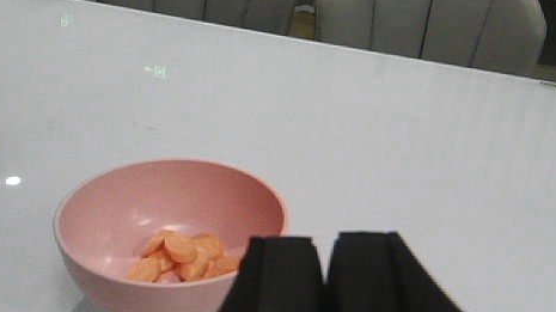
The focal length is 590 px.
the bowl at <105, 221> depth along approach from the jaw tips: 9.2 inches
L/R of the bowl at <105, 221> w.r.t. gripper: left
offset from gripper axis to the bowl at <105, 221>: left by 5.4 inches, down by 5.0 inches
